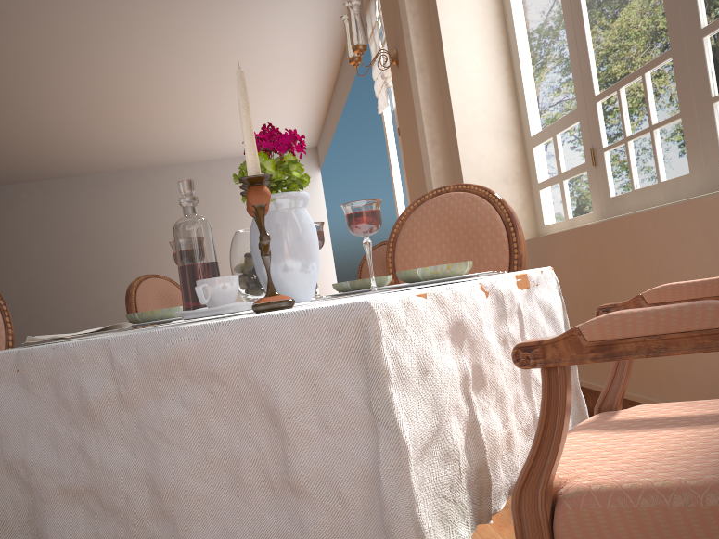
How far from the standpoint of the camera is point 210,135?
16.0m

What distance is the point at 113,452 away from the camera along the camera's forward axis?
3.33 ft

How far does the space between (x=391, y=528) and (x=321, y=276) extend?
17908mm

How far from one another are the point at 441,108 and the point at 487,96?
0.91 feet

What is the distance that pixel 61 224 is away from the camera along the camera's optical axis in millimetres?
18165

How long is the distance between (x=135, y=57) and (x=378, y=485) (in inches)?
416

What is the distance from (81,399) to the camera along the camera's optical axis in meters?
1.03

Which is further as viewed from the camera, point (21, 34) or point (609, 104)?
point (21, 34)

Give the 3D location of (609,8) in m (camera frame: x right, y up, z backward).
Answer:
(0.94, 0.98, -3.07)

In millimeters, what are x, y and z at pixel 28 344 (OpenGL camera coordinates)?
(-7095, -1615, -18007)

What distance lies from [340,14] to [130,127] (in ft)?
18.9

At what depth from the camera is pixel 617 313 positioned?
88cm

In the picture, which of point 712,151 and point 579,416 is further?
point 712,151

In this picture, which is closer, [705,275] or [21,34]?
[705,275]

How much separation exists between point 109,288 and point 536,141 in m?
15.6

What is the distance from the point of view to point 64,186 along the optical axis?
59.7 ft

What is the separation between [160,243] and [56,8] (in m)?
10.0

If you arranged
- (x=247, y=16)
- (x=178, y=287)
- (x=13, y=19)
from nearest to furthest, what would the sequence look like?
(x=178, y=287) < (x=13, y=19) < (x=247, y=16)

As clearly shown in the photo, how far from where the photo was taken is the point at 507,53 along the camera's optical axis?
425 centimetres

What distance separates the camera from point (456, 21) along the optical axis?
4222mm

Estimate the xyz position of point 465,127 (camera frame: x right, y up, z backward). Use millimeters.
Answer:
(544, 729, -4208)

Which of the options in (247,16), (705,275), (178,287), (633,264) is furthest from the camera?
(247,16)

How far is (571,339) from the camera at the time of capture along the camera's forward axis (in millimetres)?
902
